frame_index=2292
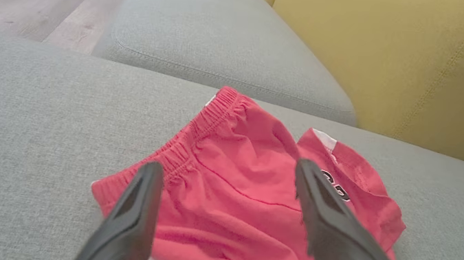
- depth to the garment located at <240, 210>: 22.8 centimetres
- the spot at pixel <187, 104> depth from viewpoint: 38.8 centimetres
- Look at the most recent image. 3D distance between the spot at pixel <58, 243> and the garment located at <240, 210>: 11.4 centimetres
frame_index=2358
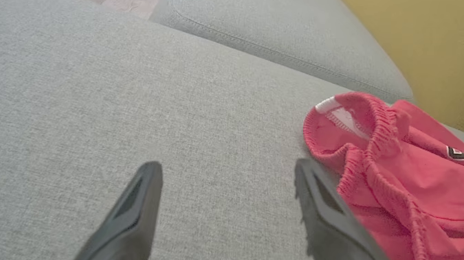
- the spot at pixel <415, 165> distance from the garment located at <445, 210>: 4.0 centimetres
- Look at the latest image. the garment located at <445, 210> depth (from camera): 24.8 centimetres
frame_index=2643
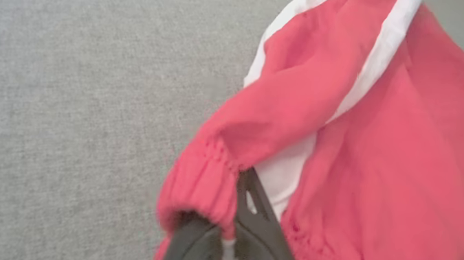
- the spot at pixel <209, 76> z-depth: 20.5 centimetres
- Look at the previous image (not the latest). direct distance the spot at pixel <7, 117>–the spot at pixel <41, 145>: 3.3 centimetres
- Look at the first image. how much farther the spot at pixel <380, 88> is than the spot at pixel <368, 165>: 43.6 centimetres
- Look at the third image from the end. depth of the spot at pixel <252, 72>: 65.7 centimetres
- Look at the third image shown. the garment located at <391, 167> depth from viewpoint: 16.4 centimetres
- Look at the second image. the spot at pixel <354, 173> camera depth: 23.4 centimetres
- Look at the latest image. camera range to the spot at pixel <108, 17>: 21.4 centimetres
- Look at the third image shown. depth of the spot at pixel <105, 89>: 17.7 centimetres
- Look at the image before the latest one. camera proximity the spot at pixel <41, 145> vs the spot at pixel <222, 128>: the spot at pixel <41, 145>
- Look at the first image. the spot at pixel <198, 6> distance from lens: 84.9 centimetres
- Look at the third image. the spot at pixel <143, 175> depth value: 15.5 centimetres
